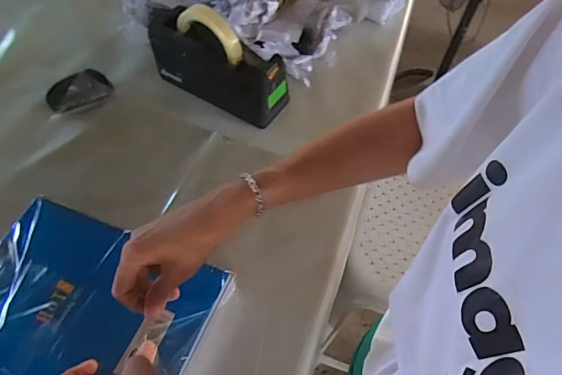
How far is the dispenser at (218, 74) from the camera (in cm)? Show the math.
Edges: (147, 27), (288, 103)
Real size ~ 23.4 cm
Size in pixels = sqrt((288 - 147)**2 + (103 - 27)**2) = 160 px
Focal length ~ 420 px
Distance from the camera = focal length * real size / size in pixels = 420 * 23.4 / 160 = 61.4 cm
